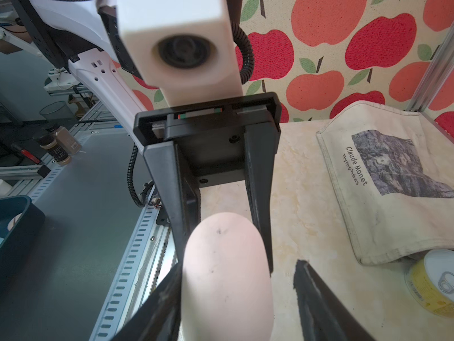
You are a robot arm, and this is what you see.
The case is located 0.6 inches from the end effector's fingertips.
